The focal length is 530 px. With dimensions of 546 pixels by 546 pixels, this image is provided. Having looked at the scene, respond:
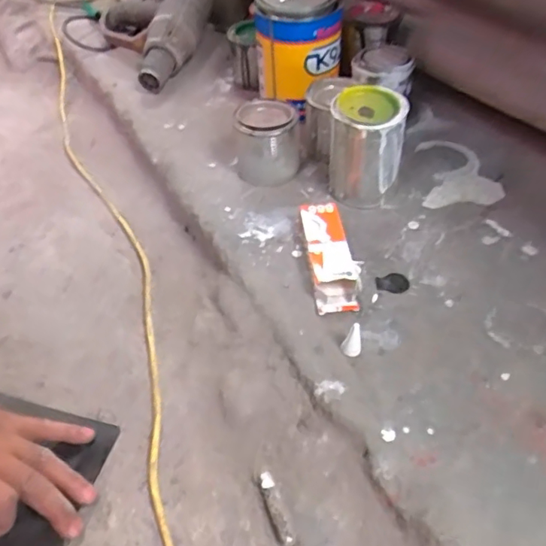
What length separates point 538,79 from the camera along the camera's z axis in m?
0.631

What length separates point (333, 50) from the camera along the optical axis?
0.613m

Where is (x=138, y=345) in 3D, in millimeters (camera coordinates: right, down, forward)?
(-130, 70, 510)

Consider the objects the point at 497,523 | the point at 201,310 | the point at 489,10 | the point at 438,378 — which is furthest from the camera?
the point at 489,10

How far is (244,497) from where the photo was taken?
0.413 meters

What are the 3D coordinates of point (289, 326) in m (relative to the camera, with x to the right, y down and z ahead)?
(0.015, 0.048, 0.473)

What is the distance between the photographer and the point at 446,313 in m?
0.469

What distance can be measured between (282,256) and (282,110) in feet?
0.548

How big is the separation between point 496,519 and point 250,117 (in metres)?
0.433

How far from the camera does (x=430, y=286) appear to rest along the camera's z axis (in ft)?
1.602

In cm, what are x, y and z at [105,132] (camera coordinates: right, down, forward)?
(-24.2, -20.3, 76.2)

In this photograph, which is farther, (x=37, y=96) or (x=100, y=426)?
(x=37, y=96)

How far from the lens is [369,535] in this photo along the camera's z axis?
0.376 m

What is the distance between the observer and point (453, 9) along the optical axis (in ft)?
2.075

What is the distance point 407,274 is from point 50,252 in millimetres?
395

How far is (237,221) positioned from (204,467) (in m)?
0.249

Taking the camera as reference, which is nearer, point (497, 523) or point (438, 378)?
point (497, 523)

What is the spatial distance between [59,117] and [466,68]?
1.911 ft

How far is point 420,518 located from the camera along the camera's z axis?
0.358m

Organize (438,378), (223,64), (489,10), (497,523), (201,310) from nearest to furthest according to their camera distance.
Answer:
(497,523)
(438,378)
(201,310)
(489,10)
(223,64)

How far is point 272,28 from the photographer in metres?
0.597

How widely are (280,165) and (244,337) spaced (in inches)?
7.94

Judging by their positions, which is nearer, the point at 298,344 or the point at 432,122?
the point at 298,344
